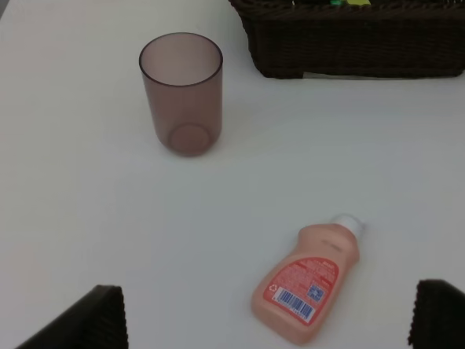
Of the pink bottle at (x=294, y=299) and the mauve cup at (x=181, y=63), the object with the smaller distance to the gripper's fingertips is the pink bottle.
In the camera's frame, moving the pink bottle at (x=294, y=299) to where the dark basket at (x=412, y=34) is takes 13 centimeters to the right, 23 centimeters up and 12 centimeters forward.
